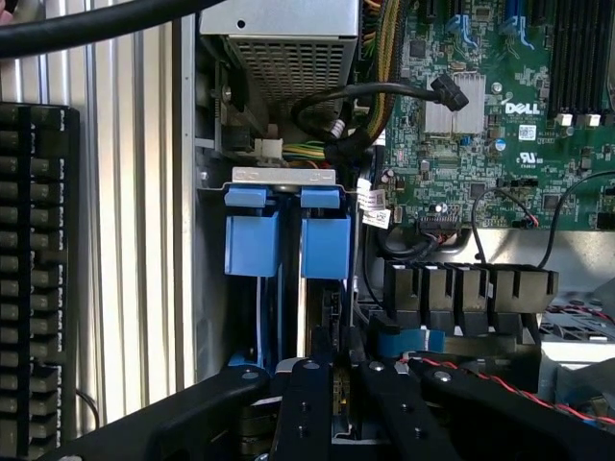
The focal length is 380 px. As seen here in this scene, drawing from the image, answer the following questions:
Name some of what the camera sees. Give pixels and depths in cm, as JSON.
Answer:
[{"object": "disk", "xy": [327, 246], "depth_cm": 16.6}]

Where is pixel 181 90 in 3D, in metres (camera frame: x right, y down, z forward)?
(-0.049, -0.056, 0.147)

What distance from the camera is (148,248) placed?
0.336m

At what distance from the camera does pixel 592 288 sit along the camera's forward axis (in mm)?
318

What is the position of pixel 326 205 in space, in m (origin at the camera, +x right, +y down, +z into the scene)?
(0.008, -0.013, 0.160)

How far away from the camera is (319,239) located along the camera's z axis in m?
0.166

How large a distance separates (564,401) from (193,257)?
227 mm

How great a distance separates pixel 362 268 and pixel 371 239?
0.081 ft

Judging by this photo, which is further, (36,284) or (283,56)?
(36,284)

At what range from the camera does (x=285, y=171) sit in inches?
6.41

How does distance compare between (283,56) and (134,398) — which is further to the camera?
(134,398)

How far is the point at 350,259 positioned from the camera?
16.9 cm

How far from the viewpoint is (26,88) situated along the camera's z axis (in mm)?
320

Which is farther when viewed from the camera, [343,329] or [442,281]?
[442,281]

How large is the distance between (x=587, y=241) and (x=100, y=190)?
16.48 inches

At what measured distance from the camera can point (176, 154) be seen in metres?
0.150

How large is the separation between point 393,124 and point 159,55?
204 mm

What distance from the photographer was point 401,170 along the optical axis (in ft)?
0.982
